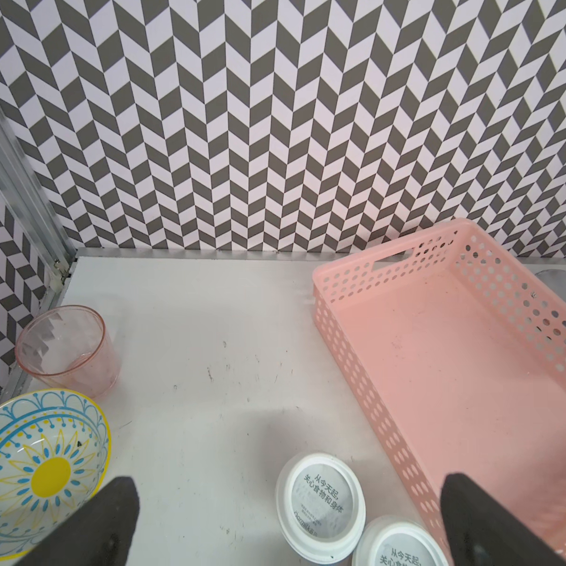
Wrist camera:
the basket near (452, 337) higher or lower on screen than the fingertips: higher
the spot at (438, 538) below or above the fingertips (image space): below
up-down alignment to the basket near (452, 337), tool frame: 15.1cm down
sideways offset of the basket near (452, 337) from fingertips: 25.2cm right
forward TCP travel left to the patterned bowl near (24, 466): 13.0cm
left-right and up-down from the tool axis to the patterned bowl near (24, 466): 22.2cm left and 17.1cm down
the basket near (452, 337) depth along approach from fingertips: 30.0cm
